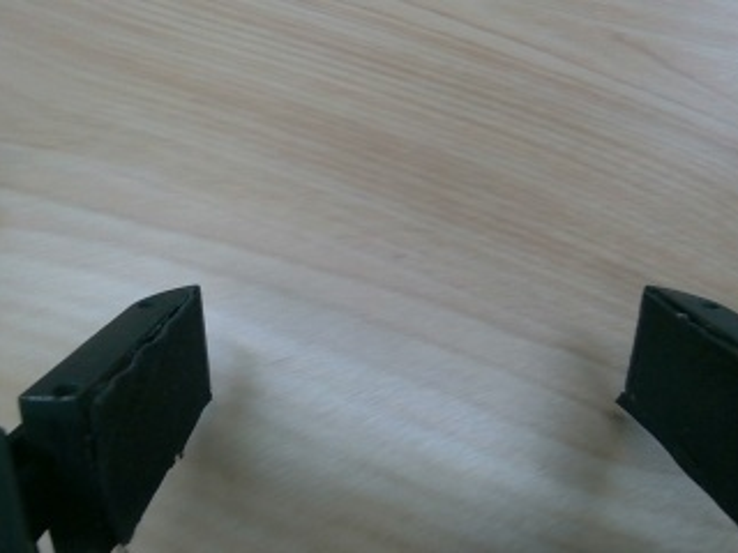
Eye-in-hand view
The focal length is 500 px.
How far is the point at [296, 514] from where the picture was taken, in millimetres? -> Approximately 96 mm.
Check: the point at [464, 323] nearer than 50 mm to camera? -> no
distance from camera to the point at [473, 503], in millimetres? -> Somewhere near 96 mm.
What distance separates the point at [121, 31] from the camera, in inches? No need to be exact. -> About 6 in from the camera.
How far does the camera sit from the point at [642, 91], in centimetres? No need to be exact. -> Close to 14 cm.
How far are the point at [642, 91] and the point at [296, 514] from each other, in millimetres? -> I get 137 mm.
